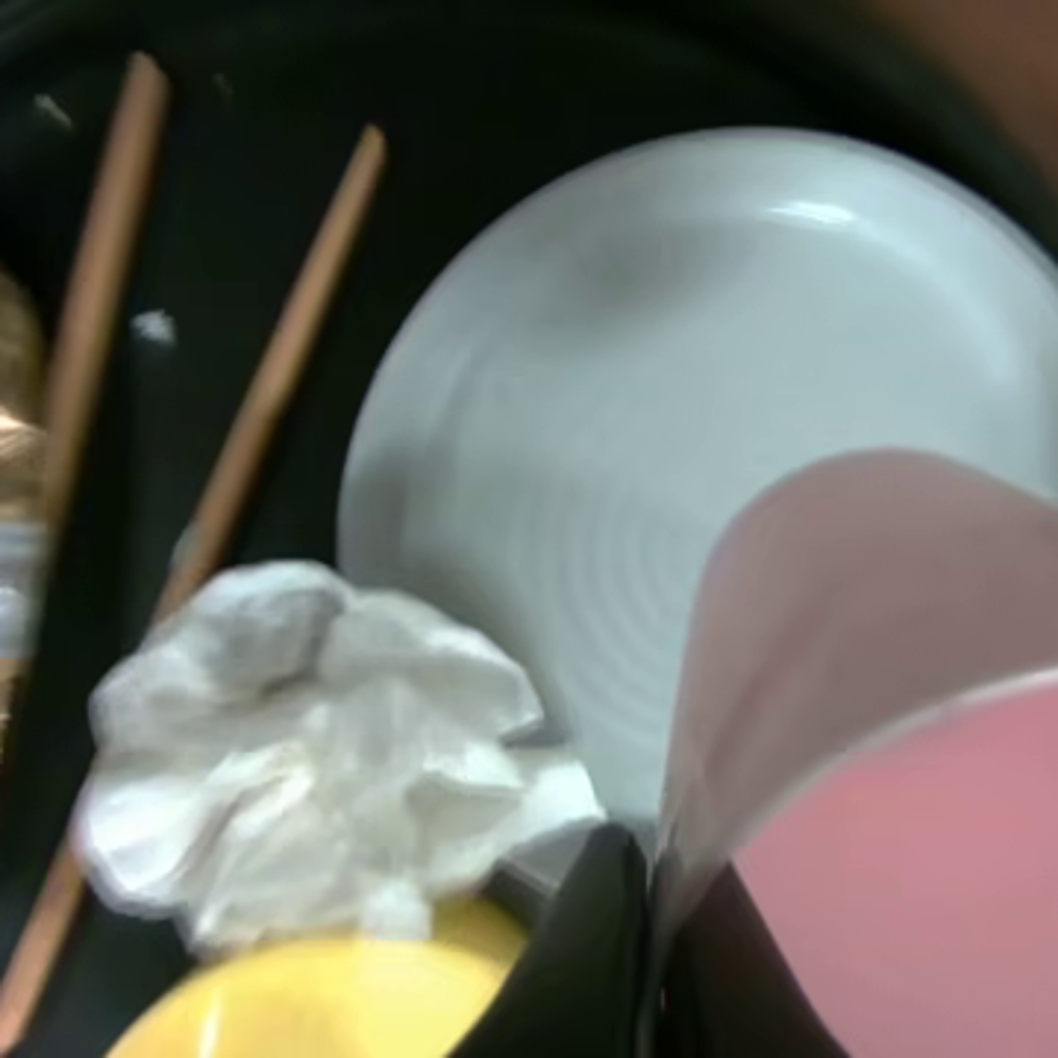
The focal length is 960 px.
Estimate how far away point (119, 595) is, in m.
0.22
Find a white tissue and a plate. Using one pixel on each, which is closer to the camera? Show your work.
White tissue: pixel (315, 794), depth ≈ 18.5 cm
Plate: pixel (753, 307), depth ≈ 22.1 cm
Compare the depths: 18.5 < 22.1
Closer to the camera: white tissue
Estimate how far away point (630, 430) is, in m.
0.23
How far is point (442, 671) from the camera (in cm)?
18.8
